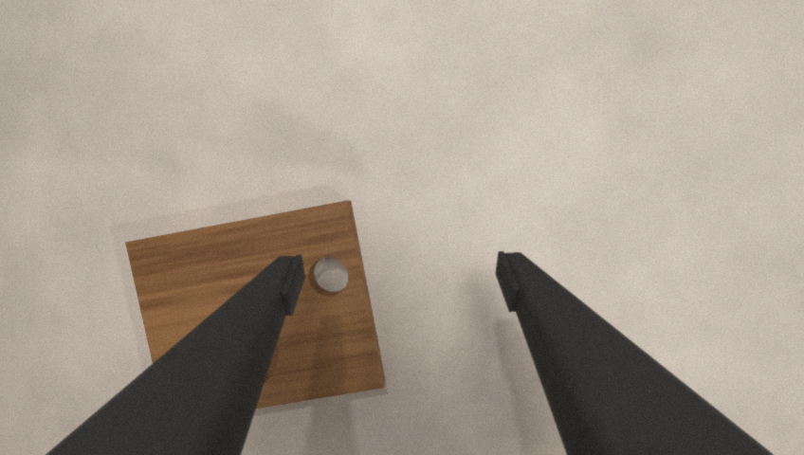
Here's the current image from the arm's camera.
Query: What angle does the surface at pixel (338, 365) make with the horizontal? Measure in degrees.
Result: 0
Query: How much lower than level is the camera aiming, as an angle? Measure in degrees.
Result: 86
